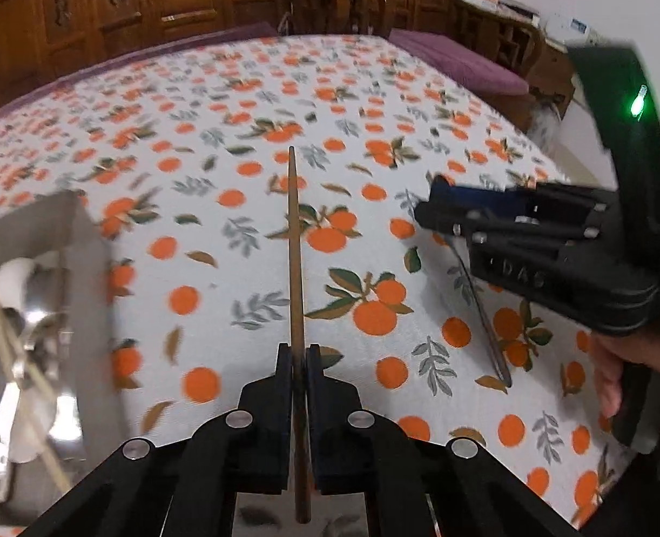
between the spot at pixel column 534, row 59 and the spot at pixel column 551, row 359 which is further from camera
spot at pixel column 534, row 59
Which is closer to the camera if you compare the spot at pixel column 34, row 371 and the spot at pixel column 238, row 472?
spot at pixel column 238, row 472
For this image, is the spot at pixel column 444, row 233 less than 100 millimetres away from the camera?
nope
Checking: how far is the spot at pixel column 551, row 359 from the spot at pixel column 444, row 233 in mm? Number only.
128
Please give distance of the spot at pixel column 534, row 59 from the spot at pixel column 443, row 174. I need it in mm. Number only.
1091
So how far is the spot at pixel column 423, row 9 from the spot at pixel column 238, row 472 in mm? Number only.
1642
